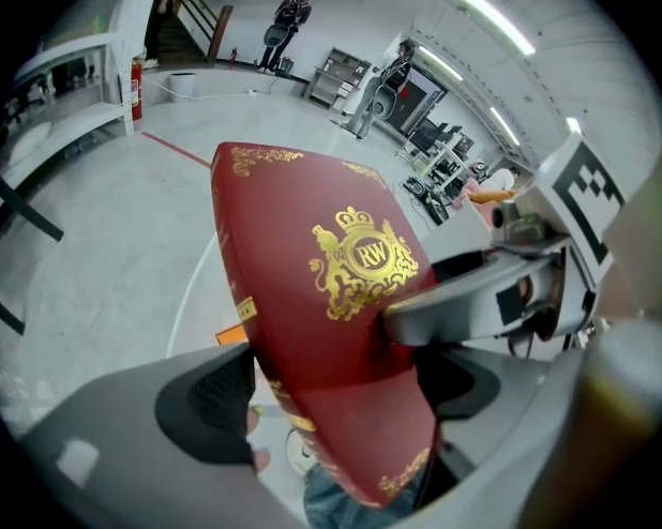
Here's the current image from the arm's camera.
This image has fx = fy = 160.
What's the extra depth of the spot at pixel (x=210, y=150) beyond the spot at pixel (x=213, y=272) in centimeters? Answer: Around 34.1 cm, I think.
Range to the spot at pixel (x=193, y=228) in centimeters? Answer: Close to 39.8 cm.
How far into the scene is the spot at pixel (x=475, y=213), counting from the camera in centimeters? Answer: Roughly 26.2 cm.
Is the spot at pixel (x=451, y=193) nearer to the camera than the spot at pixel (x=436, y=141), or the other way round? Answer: The spot at pixel (x=436, y=141), by the look of it.
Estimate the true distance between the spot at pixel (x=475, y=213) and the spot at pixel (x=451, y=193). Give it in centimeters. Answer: Close to 383.4 cm.
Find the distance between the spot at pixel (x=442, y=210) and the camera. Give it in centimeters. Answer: Maybe 151.2 cm.
